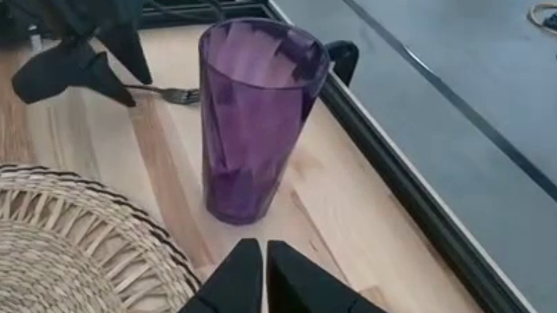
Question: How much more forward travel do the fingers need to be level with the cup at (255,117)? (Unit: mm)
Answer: 196 mm.

